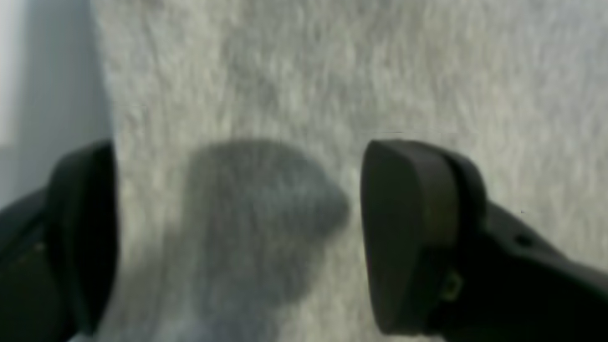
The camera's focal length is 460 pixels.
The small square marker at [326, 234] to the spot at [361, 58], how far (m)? not in view
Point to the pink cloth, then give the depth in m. not found
